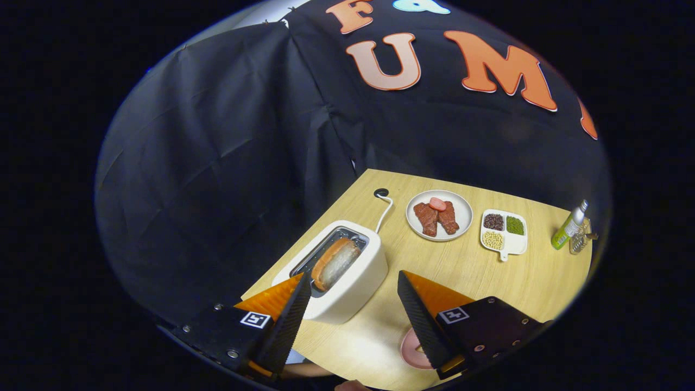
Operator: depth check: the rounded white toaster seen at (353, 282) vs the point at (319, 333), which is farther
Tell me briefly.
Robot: Farther: the point at (319, 333)
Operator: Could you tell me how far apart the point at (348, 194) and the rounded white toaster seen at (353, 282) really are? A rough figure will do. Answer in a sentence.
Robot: They're about 50 centimetres apart.
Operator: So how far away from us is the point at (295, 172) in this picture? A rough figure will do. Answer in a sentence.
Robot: It's about 88 centimetres away.
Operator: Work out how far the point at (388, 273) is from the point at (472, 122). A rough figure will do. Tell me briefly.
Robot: Just about 62 centimetres.
